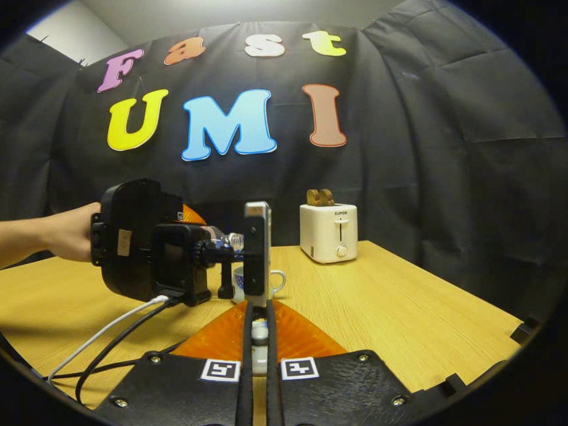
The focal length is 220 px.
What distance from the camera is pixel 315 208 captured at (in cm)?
29.3

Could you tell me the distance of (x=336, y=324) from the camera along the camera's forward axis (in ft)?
0.477

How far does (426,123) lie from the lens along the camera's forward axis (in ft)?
1.114

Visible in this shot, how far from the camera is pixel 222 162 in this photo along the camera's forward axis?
0.380 metres

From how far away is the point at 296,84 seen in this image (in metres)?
0.390

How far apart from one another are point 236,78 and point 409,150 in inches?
16.43

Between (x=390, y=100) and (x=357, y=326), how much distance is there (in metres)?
0.500

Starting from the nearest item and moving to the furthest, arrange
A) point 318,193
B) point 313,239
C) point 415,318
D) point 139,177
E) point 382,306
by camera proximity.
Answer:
point 415,318
point 382,306
point 313,239
point 318,193
point 139,177

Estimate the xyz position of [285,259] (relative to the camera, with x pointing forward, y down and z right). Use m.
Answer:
(0.318, 0.080, 0.003)

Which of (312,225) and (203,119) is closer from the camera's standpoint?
(312,225)

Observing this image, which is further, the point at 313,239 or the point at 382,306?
the point at 313,239

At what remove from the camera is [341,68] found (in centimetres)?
39.5

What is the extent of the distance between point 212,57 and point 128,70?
0.305 m

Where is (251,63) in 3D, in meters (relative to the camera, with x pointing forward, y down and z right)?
(0.394, -0.409, -0.065)

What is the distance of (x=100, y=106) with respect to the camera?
1.195 feet

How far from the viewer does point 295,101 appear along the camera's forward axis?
38.8cm

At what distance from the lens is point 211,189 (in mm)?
381

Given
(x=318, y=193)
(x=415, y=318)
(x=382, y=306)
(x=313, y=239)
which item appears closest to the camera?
(x=415, y=318)

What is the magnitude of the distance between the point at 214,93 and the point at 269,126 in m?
0.162

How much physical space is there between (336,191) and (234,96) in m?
0.309

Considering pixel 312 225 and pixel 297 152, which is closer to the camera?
pixel 312 225

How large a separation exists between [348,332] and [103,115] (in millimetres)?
694

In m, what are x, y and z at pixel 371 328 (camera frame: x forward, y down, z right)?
(0.134, 0.100, 0.071)
